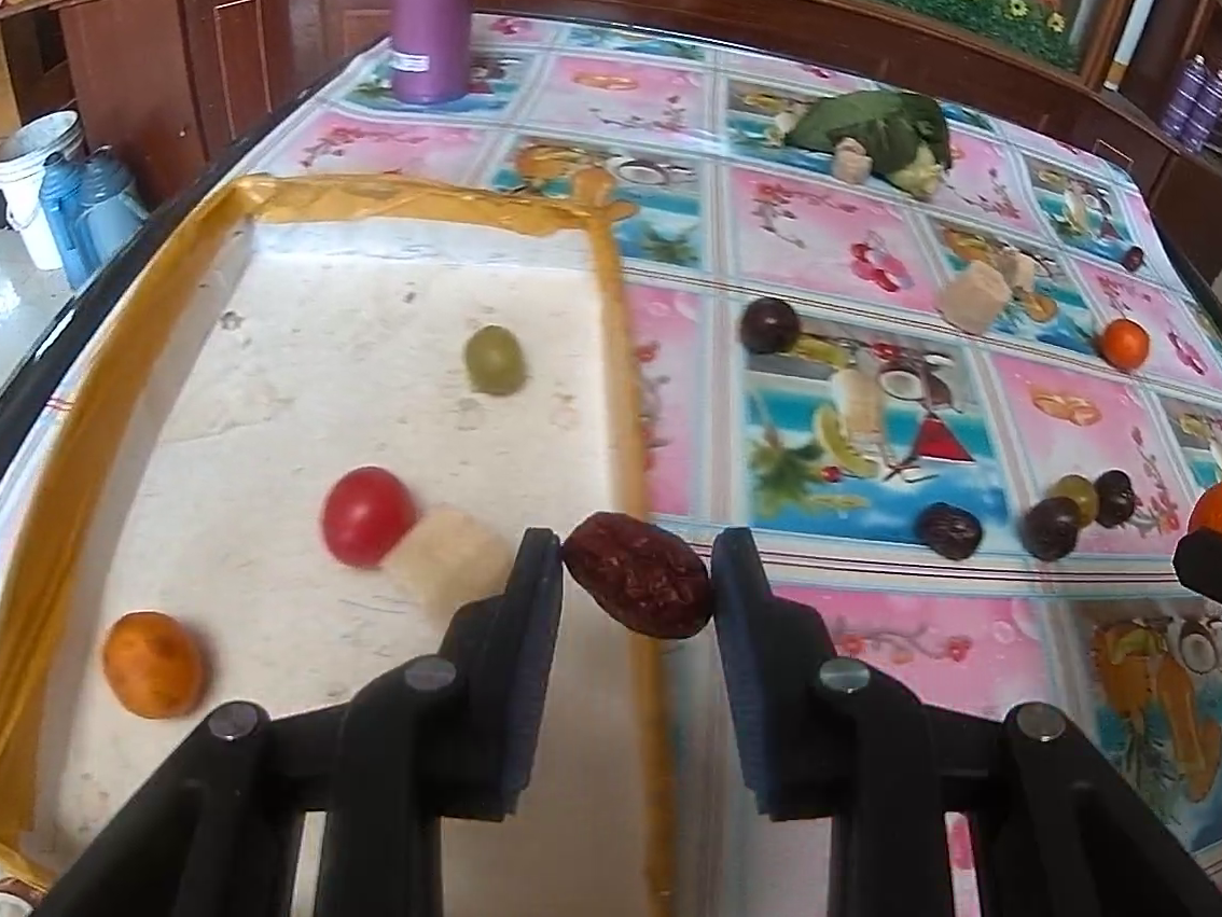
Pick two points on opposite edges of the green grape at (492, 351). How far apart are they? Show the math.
Actual span ≈ 2.8 cm
Endpoints: (486, 326), (503, 396)
Apparent span = sqrt((503 - 486)^2 + (396 - 326)^2) = 72 px
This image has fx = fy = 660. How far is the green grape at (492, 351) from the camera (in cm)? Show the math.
Distance from the camera = focal length * actual span / apparent span = 660 * 2.8 / 72 = 25.7 cm
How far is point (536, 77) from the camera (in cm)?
49.3
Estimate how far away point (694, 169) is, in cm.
41.4
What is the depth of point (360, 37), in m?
1.19
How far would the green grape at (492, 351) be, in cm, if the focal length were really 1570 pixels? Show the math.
Distance from the camera = focal length * actual span / apparent span = 1570 * 2.8 / 72 = 61.1 cm
